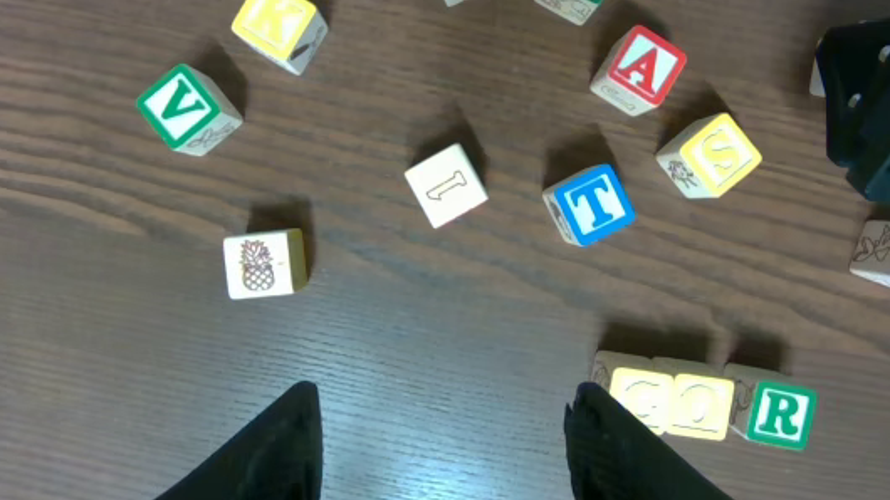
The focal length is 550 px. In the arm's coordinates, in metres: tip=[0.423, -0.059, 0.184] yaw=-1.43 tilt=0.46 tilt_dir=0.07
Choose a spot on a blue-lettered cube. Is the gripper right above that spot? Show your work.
Blue-lettered cube: at (588, 202)
Where the gripper would land: (424, 286)
Gap right in the image ≈ 0.076 m
Gap up in the image ≈ 0.044 m
Image right, in the arm's axes = (cos(yaw), sin(yaw)) = (cos(-1.43), sin(-1.43)) = (0.140, -0.990)
Image up, in the arm's axes = (-sin(yaw), cos(yaw)) = (0.990, 0.140)
Move = gap right × image right + gap up × image up = 0.076 × (0.140, -0.990) + 0.044 × (0.990, 0.140) = (0.054, -0.069) m
Goal = tip + move = (0.423, -0.059) + (0.054, -0.069) = (0.477, -0.128) m
Length of the move = √(0.054² + (-0.069)²) = 0.088 m
Lined up (within 0.02 m)? 0.088 ≥ 0.02, so no
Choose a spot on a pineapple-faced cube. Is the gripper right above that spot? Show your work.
Pineapple-faced cube: at (262, 255)
Where the gripper would land: (424, 286)
Gap right in the image ≈ -0.075 m
Gap up in the image ≈ 0.017 m
Image right, in the arm's axes = (cos(yaw), sin(yaw)) = (cos(-1.43), sin(-1.43)) = (0.140, -0.990)
Image up, in the arm's axes = (-sin(yaw), cos(yaw)) = (0.990, 0.140)
Move = gap right × image right + gap up × image up = -0.075 × (0.140, -0.990) + 0.017 × (0.990, 0.140) = (0.006, 0.077) m
Goal = tip + move = (0.423, -0.059) + (0.006, 0.077) = (0.429, 0.018) m
Length of the move = √(0.006² + 0.077²) = 0.077 m
Lined up (within 0.02 m)? 0.077 ≥ 0.02, so no
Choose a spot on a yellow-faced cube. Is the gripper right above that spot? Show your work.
Yellow-faced cube: at (711, 156)
Where the gripper would land: (424, 286)
Gap right in the image ≈ 0.135 m
Gap up in the image ≈ 0.066 m
Image right, in the arm's axes = (cos(yaw), sin(yaw)) = (cos(-1.43), sin(-1.43)) = (0.140, -0.990)
Image up, in the arm's axes = (-sin(yaw), cos(yaw)) = (0.990, 0.140)
Move = gap right × image right + gap up × image up = 0.135 × (0.140, -0.990) + 0.066 × (0.990, 0.140) = (0.084, -0.124) m
Goal = tip + move = (0.423, -0.059) + (0.084, -0.124) = (0.507, -0.183) m
Length of the move = √(0.084² + (-0.124)²) = 0.150 m
Lined up (within 0.02 m)? 0.150 ≥ 0.02, so no
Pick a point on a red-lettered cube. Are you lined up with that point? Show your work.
Red-lettered cube: at (643, 64)
Where the gripper would land: (424, 286)
Gap right in the image ≈ 0.101 m
Gap up in the image ≈ 0.109 m
Image right, in the arm's axes = (cos(yaw), sin(yaw)) = (cos(-1.43), sin(-1.43)) = (0.140, -0.990)
Image up, in the arm's axes = (-sin(yaw), cos(yaw)) = (0.990, 0.140)
Move = gap right × image right + gap up × image up = 0.101 × (0.140, -0.990) + 0.109 × (0.990, 0.140) = (0.122, -0.085) m
Goal = tip + move = (0.423, -0.059) + (0.122, -0.085) = (0.545, -0.144) m
Length of the move = √(0.122² + (-0.085)²) = 0.149 m
Lined up (within 0.02 m)? 0.149 ≥ 0.02, so no
